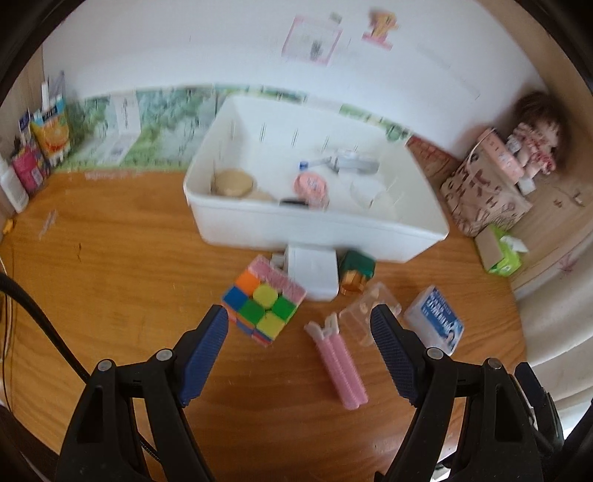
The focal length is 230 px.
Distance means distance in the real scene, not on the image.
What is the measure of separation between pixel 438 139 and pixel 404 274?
0.31 meters

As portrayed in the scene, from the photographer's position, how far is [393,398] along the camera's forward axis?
0.21 meters

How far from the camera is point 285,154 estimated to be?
37.5cm

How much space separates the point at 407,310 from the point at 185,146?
42.9 centimetres

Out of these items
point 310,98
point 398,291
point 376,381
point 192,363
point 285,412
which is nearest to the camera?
point 192,363

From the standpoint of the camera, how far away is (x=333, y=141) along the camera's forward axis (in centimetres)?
38.8

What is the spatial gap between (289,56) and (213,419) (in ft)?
1.53

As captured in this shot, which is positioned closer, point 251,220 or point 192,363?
point 192,363

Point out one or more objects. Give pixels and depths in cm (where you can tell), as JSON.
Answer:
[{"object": "coloured puzzle cube", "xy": [263, 300], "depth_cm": 18.3}, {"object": "white bin", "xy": [319, 223], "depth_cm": 21.7}, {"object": "white block", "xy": [313, 271], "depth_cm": 23.8}, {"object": "clear plastic case", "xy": [367, 315]}, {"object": "blue-labelled box", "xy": [434, 319], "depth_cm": 24.1}, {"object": "pink double tube", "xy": [341, 363], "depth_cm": 20.3}]

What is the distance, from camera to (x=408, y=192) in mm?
332

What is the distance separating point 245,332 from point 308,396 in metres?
0.09

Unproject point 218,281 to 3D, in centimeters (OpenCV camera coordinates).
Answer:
(-8.5, 3.7, 23.6)

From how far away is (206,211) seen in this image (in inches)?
7.68

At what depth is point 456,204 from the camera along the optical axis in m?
0.43

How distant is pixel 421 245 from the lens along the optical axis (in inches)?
10.41

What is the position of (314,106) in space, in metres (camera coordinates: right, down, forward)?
(0.029, -0.236, 0.329)

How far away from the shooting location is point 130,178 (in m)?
0.27

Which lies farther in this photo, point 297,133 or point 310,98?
point 297,133
